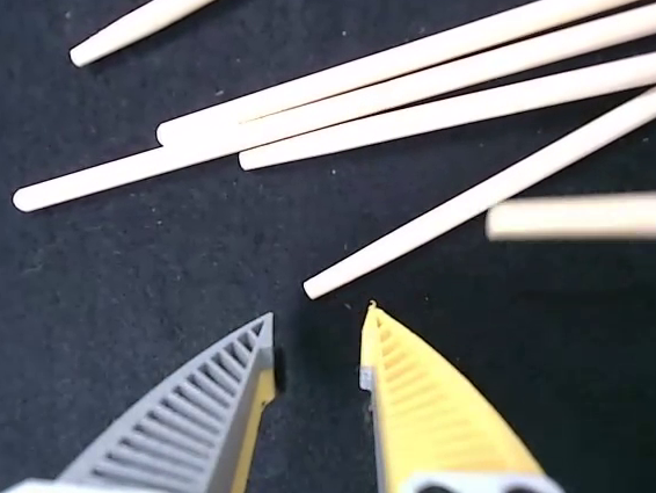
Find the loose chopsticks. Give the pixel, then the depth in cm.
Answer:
(415, 80), 11.7 cm

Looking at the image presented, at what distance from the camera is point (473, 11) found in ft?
0.387

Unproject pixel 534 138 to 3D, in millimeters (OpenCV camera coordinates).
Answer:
(46, -24, 119)

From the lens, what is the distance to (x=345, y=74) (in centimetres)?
12.0

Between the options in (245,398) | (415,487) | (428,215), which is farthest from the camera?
(428,215)

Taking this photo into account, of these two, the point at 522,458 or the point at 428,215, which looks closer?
the point at 522,458

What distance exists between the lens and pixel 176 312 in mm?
132

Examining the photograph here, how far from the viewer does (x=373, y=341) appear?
114 mm

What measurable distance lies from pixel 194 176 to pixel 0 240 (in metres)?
0.055

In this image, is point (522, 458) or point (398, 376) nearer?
point (522, 458)

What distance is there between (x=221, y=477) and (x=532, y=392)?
7.6 cm

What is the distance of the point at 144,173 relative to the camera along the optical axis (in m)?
0.127

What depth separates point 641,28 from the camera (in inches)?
4.41

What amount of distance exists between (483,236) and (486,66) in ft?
0.121

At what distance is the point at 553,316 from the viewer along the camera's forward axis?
12.3cm

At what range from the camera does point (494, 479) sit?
7.4 centimetres

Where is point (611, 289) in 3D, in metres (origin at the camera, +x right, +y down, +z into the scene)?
(0.063, 0.010, 0.121)

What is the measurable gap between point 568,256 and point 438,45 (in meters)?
0.055
